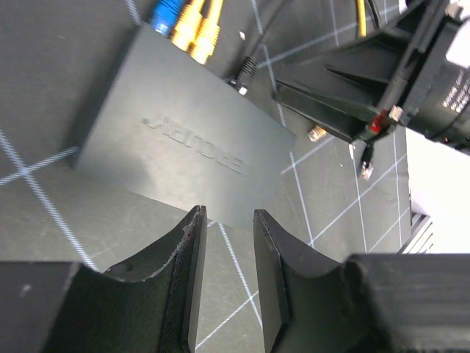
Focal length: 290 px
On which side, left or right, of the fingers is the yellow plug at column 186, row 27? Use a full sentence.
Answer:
With the gripper as reference, the yellow plug at column 186, row 27 sits to the left.
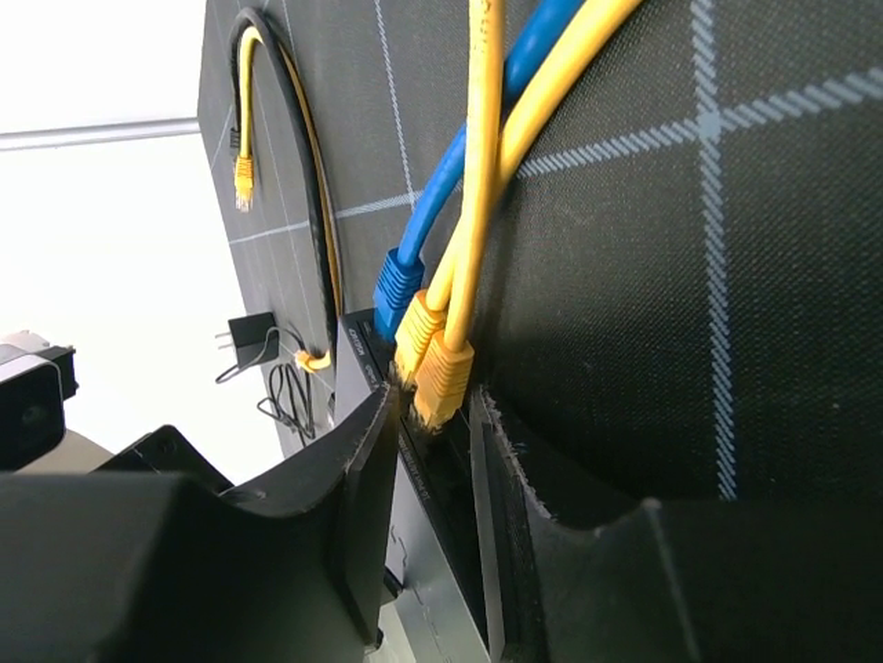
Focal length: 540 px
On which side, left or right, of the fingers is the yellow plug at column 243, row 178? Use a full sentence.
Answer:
With the gripper as reference, the yellow plug at column 243, row 178 sits to the left.
